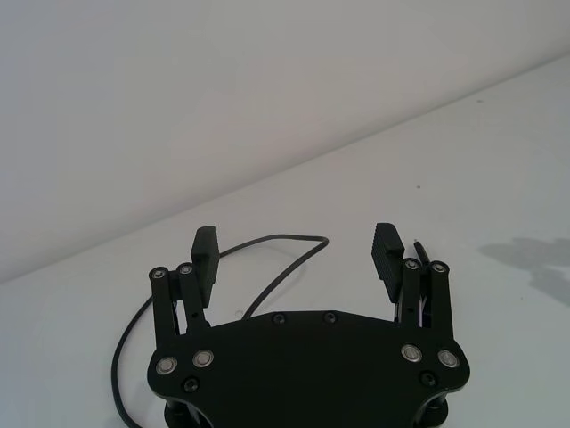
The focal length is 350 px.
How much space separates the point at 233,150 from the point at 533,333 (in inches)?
16.64

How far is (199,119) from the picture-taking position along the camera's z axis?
0.50 metres

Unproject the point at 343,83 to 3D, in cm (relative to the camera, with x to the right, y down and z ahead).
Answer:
(9.6, -21.5, 56.9)

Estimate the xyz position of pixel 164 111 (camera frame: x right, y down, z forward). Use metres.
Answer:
(-0.162, -0.142, 0.473)

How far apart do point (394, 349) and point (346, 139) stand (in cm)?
53.7

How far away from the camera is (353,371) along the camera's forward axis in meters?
0.10

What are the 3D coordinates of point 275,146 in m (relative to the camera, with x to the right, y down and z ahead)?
(-0.014, -0.110, 0.559)

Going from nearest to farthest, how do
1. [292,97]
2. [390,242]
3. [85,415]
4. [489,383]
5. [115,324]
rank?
1. [390,242]
2. [489,383]
3. [85,415]
4. [115,324]
5. [292,97]

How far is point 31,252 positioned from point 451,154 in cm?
58.8

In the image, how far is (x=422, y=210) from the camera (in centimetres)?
41.2

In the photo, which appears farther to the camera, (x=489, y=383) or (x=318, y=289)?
(x=318, y=289)

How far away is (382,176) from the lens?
49.3 cm

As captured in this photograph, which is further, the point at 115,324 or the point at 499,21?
the point at 499,21

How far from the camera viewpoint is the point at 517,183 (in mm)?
411

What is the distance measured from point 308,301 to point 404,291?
219mm

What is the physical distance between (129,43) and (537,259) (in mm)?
502

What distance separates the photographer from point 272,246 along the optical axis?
43.0 cm

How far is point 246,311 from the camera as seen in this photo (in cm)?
35.7

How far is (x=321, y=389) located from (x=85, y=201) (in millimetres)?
468

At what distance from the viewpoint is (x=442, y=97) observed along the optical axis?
0.66 meters

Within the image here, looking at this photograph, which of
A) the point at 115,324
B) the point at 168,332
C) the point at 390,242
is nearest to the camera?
the point at 168,332

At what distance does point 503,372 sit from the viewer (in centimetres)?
24.8
